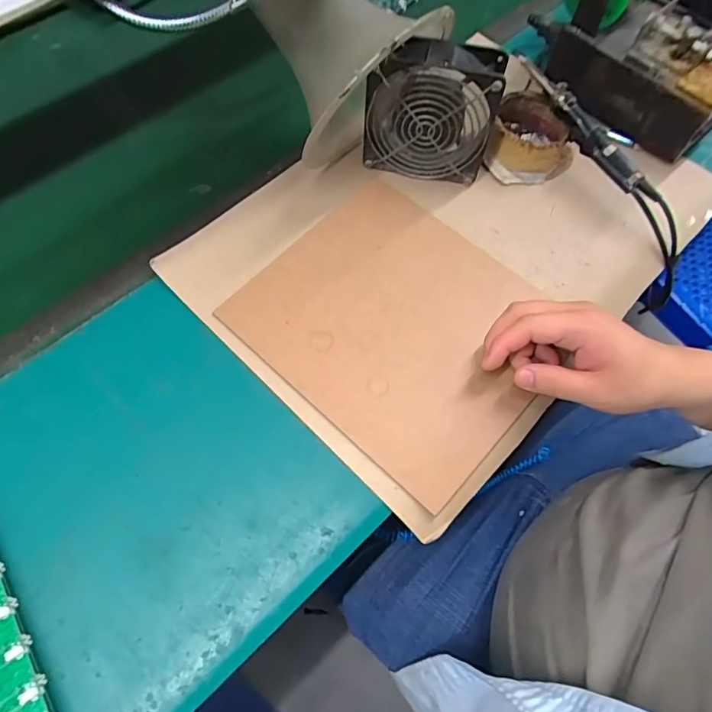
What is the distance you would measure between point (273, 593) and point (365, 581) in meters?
0.181

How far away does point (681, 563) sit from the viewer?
31.0 centimetres

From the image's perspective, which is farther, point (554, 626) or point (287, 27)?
point (287, 27)

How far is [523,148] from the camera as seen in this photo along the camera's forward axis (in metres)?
0.489

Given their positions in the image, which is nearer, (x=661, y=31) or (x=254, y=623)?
(x=254, y=623)

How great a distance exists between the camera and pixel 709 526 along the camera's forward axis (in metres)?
0.312

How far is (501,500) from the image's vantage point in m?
0.531

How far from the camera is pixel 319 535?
0.372 metres

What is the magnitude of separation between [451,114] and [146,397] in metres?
0.364

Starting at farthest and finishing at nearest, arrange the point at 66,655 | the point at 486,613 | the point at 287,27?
the point at 486,613 → the point at 287,27 → the point at 66,655

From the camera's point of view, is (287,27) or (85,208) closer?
(287,27)

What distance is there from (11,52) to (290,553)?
0.673 meters

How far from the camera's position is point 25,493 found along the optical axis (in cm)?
37.3

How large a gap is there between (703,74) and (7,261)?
694 mm

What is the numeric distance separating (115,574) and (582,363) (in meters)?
0.379

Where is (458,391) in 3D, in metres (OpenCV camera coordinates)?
(0.088, 0.030, 0.419)

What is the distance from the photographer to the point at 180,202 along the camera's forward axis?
51.1 centimetres

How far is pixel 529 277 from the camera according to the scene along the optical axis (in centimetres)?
47.2

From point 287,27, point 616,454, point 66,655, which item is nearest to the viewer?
point 66,655

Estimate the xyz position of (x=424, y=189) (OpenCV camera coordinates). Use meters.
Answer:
(0.071, -0.174, 0.513)

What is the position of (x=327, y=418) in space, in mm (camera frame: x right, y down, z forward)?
(-24, 51, 405)

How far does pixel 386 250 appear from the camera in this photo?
1.558 feet

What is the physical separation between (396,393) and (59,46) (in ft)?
1.936
